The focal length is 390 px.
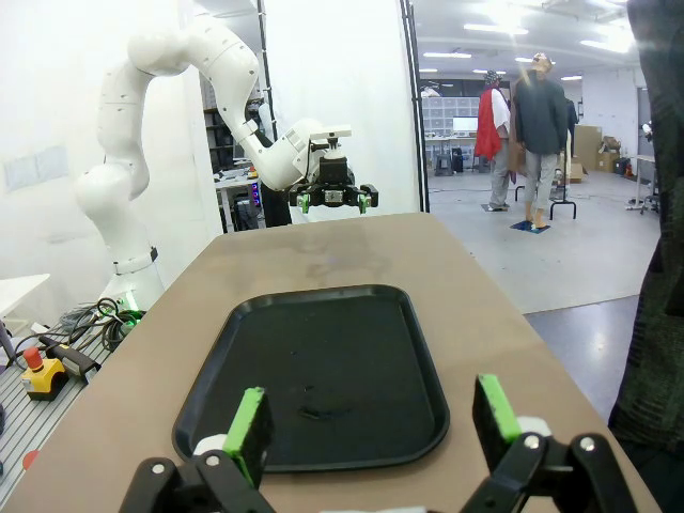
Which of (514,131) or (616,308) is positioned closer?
(616,308)

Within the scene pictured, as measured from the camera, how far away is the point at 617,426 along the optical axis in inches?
15.32

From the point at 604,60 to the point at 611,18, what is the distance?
1.835 metres

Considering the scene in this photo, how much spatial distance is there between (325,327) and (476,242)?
3.148 meters

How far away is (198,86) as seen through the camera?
5.626 feet

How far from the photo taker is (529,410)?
0.330 m

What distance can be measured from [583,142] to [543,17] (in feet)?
9.574

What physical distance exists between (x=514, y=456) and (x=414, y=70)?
2.507 meters

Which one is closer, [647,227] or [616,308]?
[616,308]

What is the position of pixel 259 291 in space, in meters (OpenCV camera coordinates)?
(-0.142, 0.039, 0.647)

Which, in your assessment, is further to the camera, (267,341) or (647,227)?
(647,227)

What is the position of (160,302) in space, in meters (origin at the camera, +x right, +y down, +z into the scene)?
(-0.328, 0.063, 0.639)

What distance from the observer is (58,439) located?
1.071ft

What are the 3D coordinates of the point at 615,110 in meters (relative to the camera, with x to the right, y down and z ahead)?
(5.059, -2.923, 5.363)

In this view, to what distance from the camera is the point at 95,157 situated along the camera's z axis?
5.613 ft

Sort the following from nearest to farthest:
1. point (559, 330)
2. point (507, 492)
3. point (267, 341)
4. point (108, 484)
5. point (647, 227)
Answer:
1. point (507, 492)
2. point (108, 484)
3. point (267, 341)
4. point (559, 330)
5. point (647, 227)

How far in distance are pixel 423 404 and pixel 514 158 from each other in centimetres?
395.7

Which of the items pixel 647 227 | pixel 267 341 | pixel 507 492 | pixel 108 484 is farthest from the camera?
pixel 647 227

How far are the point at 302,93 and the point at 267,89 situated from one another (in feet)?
0.727

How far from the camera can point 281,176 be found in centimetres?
77.5

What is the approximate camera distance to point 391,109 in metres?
2.230

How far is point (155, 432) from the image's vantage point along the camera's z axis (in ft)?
1.147

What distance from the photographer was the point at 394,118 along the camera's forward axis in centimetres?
225.0
